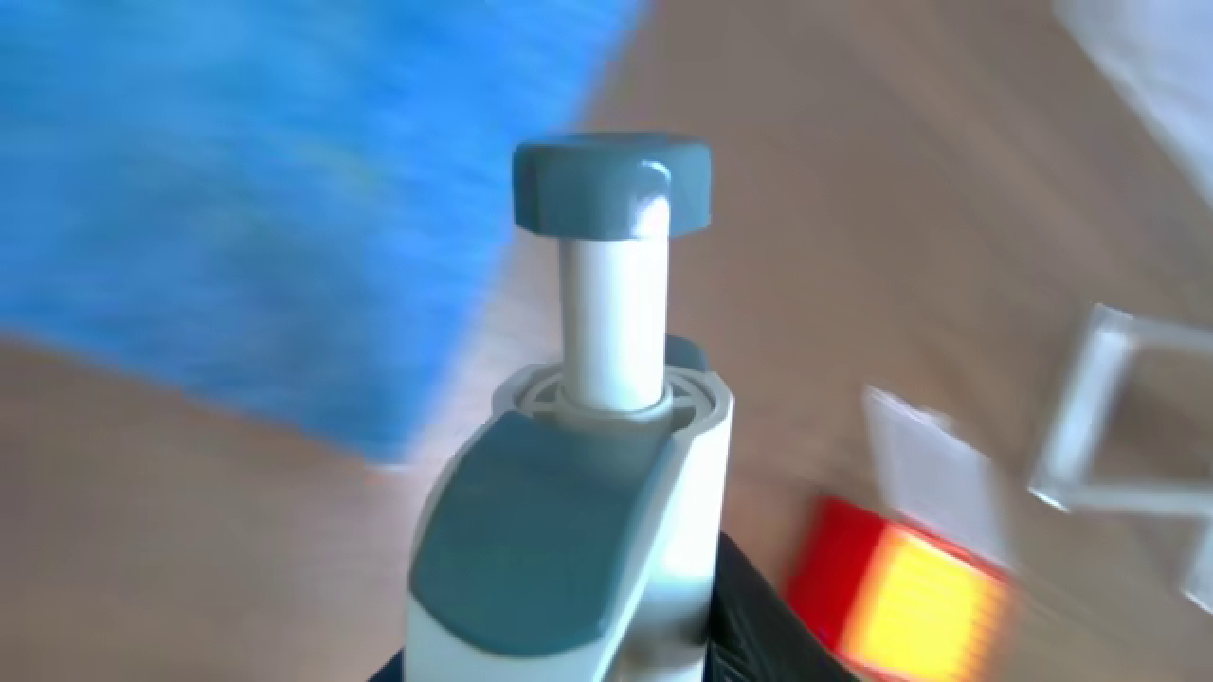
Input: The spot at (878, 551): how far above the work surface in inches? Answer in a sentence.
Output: The spot at (878, 551) is 2.2 in above the work surface.
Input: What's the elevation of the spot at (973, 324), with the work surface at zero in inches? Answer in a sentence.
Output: Measured up from the work surface, the spot at (973, 324) is at 0.0 in.
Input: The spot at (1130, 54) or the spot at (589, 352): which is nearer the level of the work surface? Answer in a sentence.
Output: Of the spot at (1130, 54) and the spot at (589, 352), the spot at (1130, 54) is lower.
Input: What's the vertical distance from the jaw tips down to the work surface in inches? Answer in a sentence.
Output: The fingertips are 8.5 in off the work surface.
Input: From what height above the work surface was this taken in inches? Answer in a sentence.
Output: The lens's height over the work surface is 11.8 in.
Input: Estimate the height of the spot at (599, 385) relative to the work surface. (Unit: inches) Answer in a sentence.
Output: Measured up from the work surface, the spot at (599, 385) is at 9.2 in.
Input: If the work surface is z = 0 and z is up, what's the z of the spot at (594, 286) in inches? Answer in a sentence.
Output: The spot at (594, 286) is 9.3 in above the work surface.
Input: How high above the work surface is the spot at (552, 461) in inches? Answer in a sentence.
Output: Relative to the work surface, the height of the spot at (552, 461) is 9.3 in.
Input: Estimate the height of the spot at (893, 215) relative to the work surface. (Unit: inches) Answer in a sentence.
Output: The spot at (893, 215) is 0.0 in above the work surface.
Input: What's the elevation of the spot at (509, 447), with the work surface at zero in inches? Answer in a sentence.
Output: The spot at (509, 447) is 9.2 in above the work surface.
